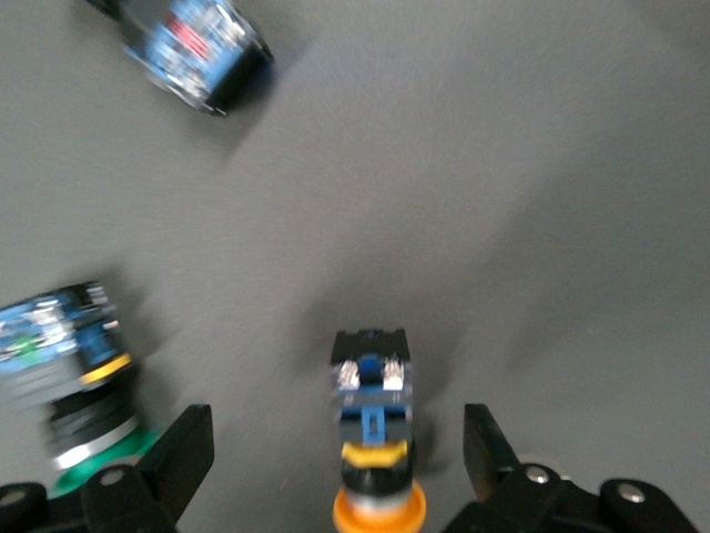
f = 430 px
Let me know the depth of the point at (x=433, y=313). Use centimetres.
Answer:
Around 18.5cm.
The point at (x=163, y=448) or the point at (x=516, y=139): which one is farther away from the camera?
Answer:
It would be the point at (x=516, y=139).
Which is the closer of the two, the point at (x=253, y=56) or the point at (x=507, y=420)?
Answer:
The point at (x=253, y=56) is nearer the lens.
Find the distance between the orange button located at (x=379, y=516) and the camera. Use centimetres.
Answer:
Its depth is about 15.7cm.
